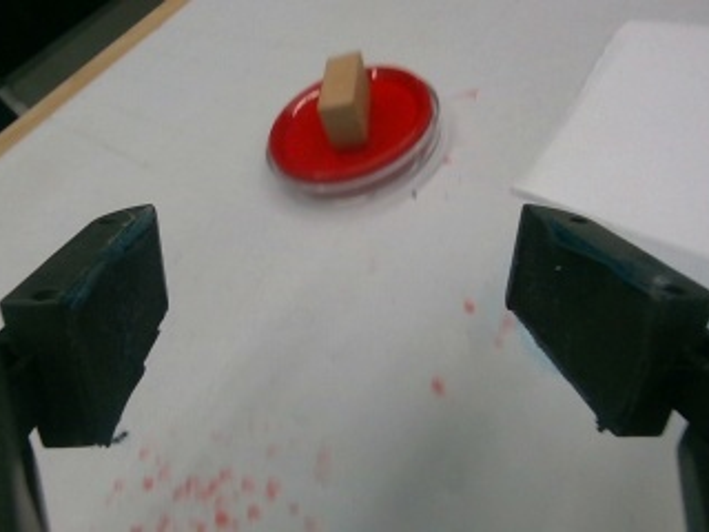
what depth is pixel (486, 236) at
Answer: Estimated at 17.8 centimetres.
How much farther off is pixel (499, 408) than pixel (153, 282)?
Answer: The gap is 4.3 centimetres.
I'd like the distance from the camera to pixel (100, 78).
Answer: It's 36.5 centimetres away.
Depth reading at pixel (566, 342)?
Answer: I'd say 9.5 centimetres.
